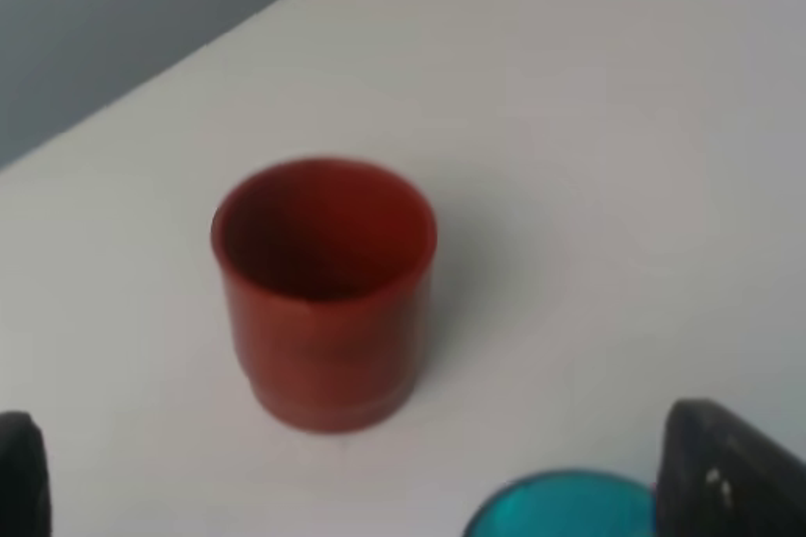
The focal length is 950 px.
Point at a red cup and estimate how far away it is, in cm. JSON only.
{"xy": [322, 239], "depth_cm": 39.6}
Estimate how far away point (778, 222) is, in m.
0.470
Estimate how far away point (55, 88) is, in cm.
64.5
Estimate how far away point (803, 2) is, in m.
0.622
